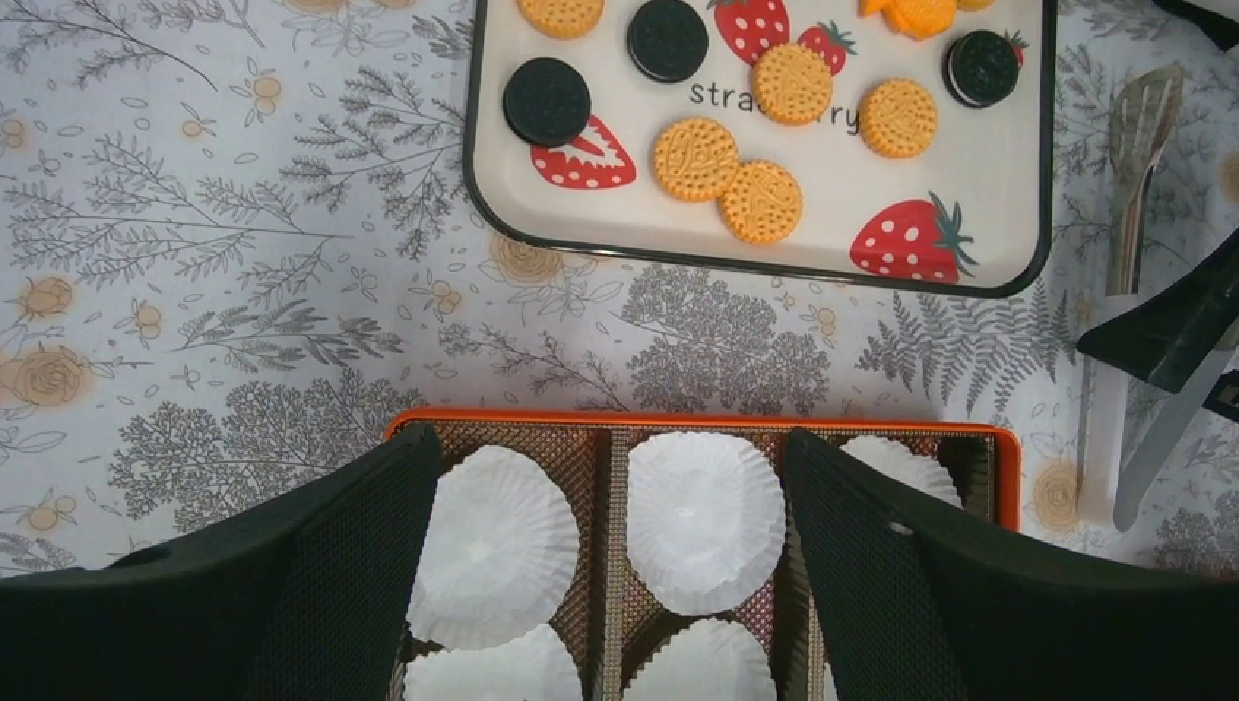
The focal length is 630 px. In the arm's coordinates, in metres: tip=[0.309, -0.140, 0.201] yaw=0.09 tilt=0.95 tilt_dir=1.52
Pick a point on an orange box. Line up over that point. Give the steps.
Orange box: at (703, 427)
Going straight down, the gripper lands at: (560, 416)
Offset right in the image ≈ 0.077 m
Offset up in the image ≈ -0.007 m
Image right, in the arm's axes = (cos(yaw), sin(yaw)) = (cos(0.09), sin(0.09)) = (0.996, 0.090)
Image up, in the arm's axes = (-sin(yaw), cos(yaw)) = (-0.090, 0.996)
Move = offset right · image right + offset up · image up = 0.077 · (0.996, 0.090) + (-0.007) · (-0.090, 0.996) = (0.077, 0.000) m
Target = tip + move = (0.309, -0.140) + (0.077, 0.000) = (0.386, -0.140) m
Distance to move = √(0.077² + 0.000²) = 0.077 m
Lined up to begin with (within 0.02 m)? 0.077 ≥ 0.02, so no
